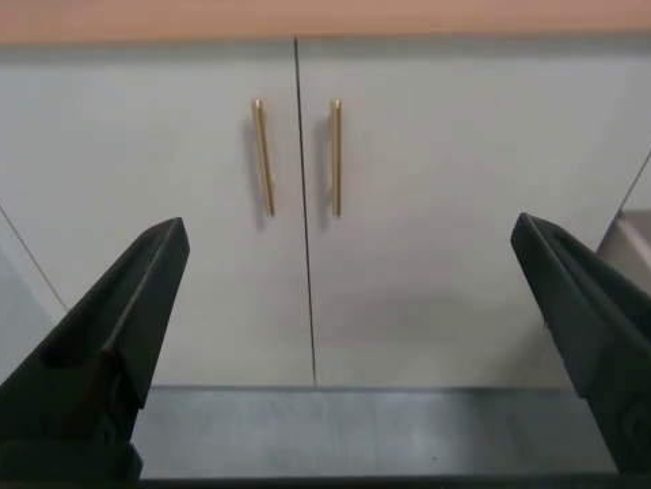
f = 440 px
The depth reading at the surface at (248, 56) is 0.41 m.
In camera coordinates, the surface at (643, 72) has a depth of 0.42 m.
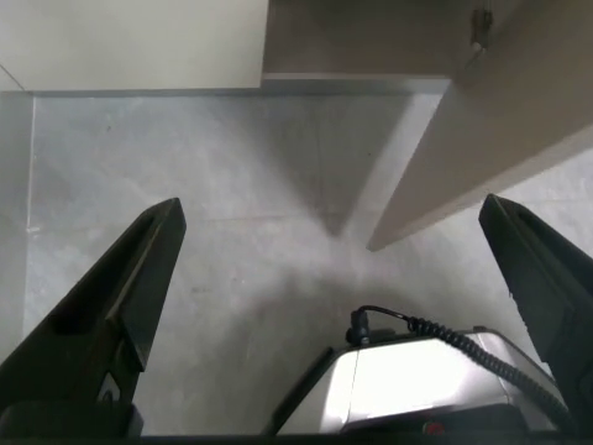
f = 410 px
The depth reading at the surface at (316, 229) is 0.82 m.
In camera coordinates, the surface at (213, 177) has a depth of 0.80 m.
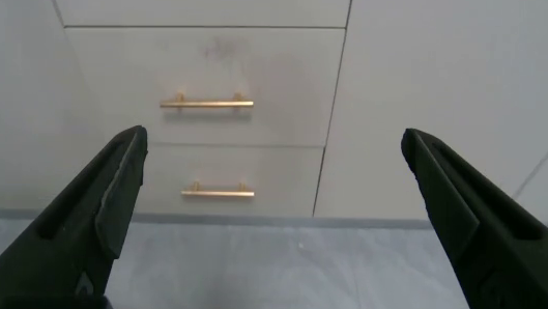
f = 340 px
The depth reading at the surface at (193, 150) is 0.59 m.
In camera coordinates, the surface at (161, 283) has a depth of 0.72 m.
